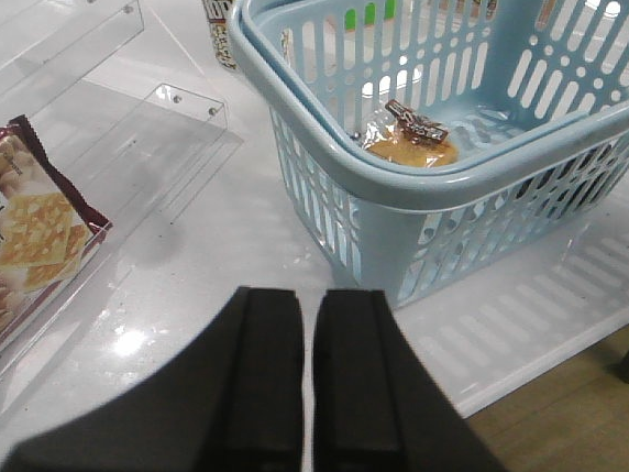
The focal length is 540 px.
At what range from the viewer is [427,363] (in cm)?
39.9

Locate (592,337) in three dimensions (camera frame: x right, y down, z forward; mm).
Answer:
(208, 75, 413)

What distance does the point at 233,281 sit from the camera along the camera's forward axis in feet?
1.453

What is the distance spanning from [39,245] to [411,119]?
31.9cm

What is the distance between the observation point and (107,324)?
41.9 cm

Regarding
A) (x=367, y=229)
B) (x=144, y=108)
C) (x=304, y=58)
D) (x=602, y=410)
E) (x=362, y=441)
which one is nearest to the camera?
(x=362, y=441)

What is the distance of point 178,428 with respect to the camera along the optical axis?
6.9 centimetres

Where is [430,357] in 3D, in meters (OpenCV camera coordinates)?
(0.085, 0.088, 0.402)

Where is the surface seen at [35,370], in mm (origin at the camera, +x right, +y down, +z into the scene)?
(-200, 96, 397)

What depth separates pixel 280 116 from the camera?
12.38 inches

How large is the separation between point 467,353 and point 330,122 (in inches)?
8.46

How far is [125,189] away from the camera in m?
0.504

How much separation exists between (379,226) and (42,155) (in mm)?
256

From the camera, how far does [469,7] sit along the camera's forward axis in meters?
0.479

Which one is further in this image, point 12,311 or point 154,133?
point 154,133

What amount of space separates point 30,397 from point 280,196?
251 mm

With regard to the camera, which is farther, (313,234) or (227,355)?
(313,234)

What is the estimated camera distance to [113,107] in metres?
0.579

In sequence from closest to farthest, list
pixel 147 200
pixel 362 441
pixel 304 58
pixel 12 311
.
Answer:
pixel 362 441
pixel 12 311
pixel 304 58
pixel 147 200

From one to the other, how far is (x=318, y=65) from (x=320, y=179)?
12.9 cm

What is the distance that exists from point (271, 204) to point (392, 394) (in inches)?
16.51

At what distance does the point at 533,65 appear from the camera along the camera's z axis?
0.502 metres

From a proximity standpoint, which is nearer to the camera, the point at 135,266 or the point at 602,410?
the point at 135,266
